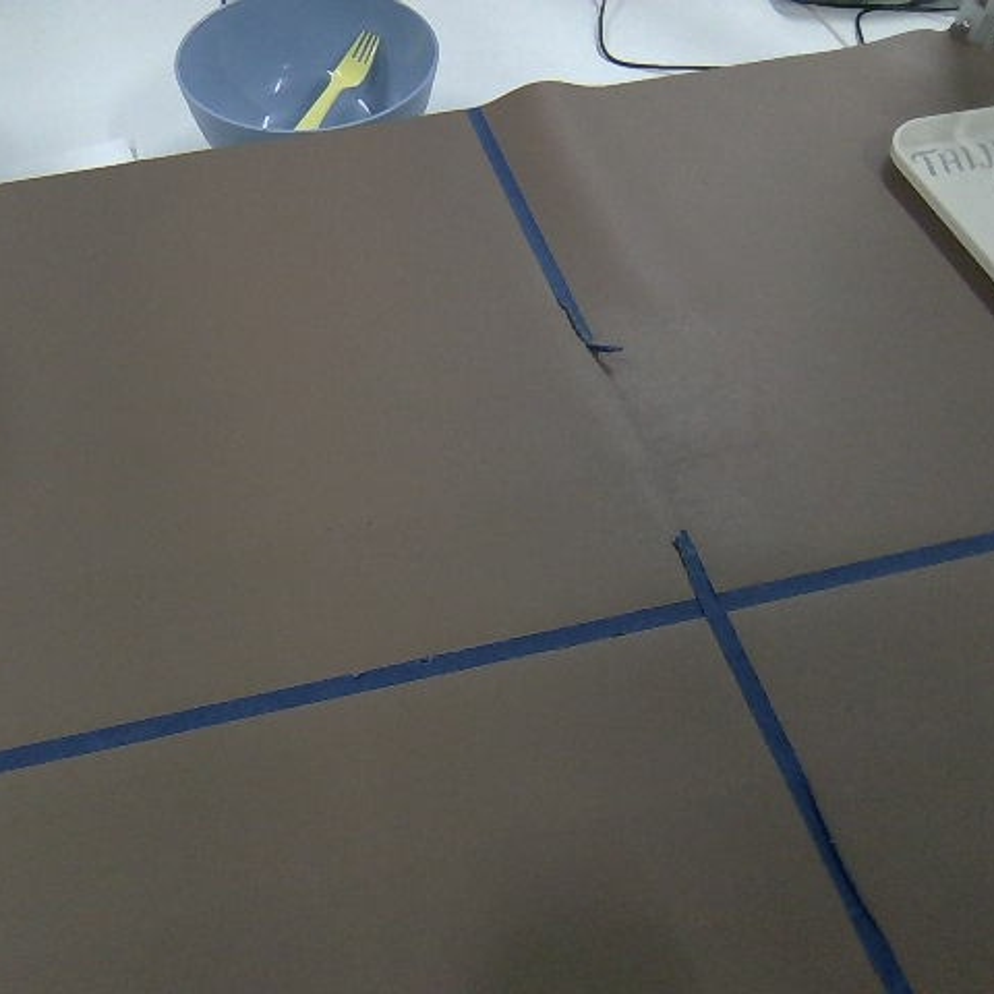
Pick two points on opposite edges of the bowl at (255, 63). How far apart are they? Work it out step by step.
Actual size ≈ 19.5 cm
Edge pixels: (179, 81), (435, 42)
Apparent size = √((435 - 179)² + (81 - 42)²) = 259 px
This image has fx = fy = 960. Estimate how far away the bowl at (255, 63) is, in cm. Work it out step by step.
Depth = focal length × actual size / apparent size = 960 × 19.5 / 259 = 72.3 cm
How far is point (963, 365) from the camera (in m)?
0.52
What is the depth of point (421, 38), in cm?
73.8
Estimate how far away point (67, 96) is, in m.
0.86
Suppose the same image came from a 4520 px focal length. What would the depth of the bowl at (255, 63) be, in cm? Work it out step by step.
Depth = focal length × actual size / apparent size = 4520 × 19.5 / 259 = 340.3 cm
